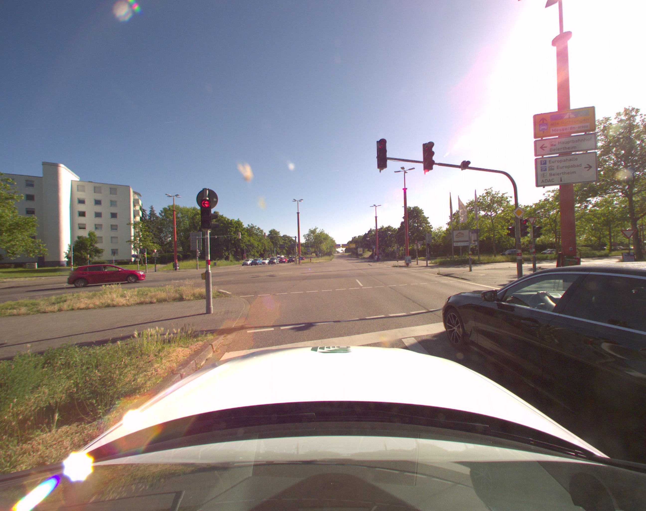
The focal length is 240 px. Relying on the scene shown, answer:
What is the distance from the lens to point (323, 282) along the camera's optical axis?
13888 millimetres

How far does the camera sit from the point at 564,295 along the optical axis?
7.41 ft

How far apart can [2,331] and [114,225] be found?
6540 centimetres

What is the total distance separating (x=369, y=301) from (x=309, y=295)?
268 centimetres

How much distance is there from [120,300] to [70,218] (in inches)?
2541

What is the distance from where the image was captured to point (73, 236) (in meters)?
52.0

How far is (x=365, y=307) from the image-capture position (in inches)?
285

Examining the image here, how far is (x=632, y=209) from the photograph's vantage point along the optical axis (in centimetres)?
2306

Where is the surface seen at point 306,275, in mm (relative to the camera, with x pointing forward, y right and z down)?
(19054, -1616, 1678)

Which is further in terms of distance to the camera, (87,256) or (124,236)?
(124,236)

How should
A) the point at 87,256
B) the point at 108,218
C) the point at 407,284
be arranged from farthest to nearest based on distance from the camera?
the point at 108,218 → the point at 87,256 → the point at 407,284

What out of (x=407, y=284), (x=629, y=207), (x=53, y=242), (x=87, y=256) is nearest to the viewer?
(x=407, y=284)

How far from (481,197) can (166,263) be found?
67.0 m

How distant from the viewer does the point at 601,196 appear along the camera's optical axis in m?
22.4

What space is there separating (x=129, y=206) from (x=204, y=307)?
66.7 meters

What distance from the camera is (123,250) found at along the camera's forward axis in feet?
185

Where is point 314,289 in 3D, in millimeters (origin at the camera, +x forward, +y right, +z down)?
(11663, -625, 1662)

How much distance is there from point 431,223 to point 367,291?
61.8m

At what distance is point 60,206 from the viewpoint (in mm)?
48271

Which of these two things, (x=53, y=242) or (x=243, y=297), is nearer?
(x=243, y=297)

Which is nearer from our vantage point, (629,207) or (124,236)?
(629,207)

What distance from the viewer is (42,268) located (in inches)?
1858

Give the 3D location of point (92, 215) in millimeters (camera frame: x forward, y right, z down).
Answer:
(53656, -52244, -8354)
